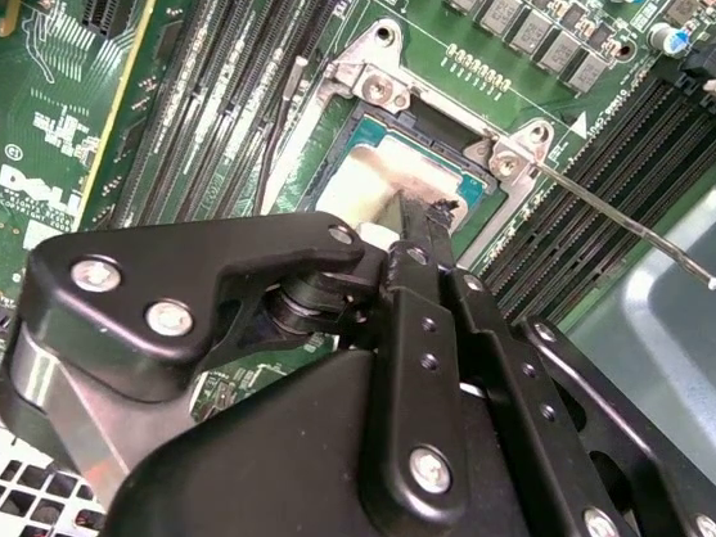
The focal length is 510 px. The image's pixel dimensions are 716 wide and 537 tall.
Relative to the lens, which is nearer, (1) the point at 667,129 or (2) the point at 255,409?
(2) the point at 255,409

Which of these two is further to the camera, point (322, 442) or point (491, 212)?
point (491, 212)

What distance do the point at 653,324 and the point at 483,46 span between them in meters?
0.108

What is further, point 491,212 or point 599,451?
point 491,212

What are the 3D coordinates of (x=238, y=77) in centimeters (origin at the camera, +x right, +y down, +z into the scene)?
(-3.4, -5.5, 14.5)

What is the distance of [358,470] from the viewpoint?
0.215 ft

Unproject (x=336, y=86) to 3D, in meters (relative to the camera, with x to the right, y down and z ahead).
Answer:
(-0.006, -0.053, 0.146)

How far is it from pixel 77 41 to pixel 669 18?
16.6 centimetres

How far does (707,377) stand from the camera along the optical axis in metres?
0.144

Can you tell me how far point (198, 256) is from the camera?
0.271ft

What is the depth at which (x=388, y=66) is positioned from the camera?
0.142m

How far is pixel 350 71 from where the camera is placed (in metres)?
0.143

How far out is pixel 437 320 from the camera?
0.312 feet

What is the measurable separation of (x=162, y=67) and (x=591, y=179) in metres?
0.132

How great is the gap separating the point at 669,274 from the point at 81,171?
0.199 meters

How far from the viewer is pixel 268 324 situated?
0.108 metres

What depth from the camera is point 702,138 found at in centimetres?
15.1

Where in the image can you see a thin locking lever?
(631, 225)
